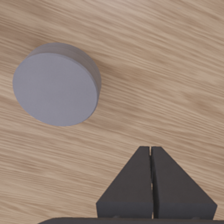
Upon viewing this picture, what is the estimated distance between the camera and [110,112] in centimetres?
20.8

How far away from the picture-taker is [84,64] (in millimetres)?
166

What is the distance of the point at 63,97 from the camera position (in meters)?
0.177

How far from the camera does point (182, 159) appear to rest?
9.25 inches

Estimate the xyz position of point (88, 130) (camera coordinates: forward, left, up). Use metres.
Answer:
(0.221, 0.021, -0.017)

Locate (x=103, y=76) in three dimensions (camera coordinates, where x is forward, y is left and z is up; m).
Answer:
(0.189, 0.006, 0.028)

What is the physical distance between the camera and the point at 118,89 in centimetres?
19.5

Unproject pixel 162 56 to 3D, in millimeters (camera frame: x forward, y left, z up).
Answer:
(176, -37, 41)

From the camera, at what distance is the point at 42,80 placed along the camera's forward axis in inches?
6.70

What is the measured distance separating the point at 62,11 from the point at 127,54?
0.052 meters

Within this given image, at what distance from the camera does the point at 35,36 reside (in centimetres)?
17.6

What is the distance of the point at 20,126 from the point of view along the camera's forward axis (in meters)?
0.224

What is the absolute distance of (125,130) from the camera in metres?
0.219
